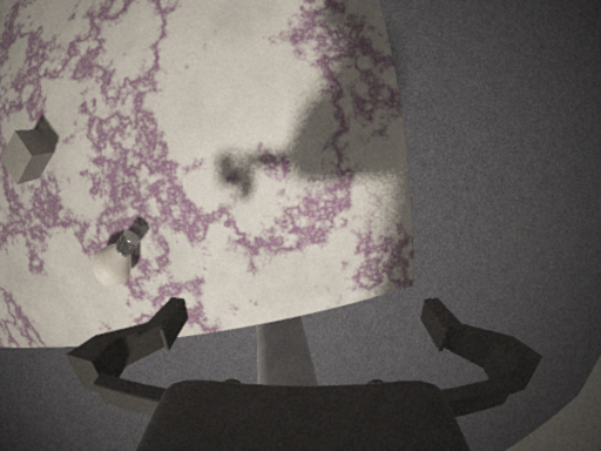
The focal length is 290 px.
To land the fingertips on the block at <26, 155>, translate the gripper 7.9 inches to the left, 3.1 inches up and 1.6 inches forward.
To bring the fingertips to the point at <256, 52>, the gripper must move 1.3 inches to the left, 5.3 inches up and 3.7 inches forward.
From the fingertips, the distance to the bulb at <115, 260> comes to 5.7 inches.
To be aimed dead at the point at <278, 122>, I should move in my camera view up.
